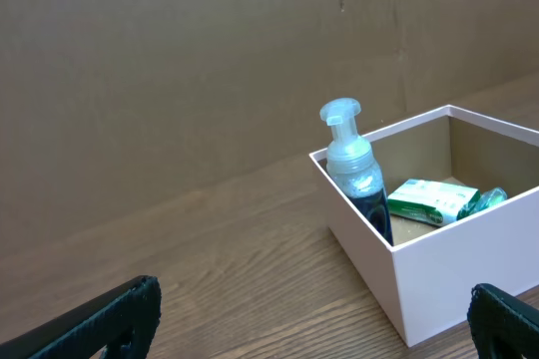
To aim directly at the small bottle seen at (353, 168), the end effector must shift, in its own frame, down.
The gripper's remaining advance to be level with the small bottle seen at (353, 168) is 7.4 in.
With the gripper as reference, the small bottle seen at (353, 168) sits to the right.
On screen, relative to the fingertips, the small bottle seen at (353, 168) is higher.
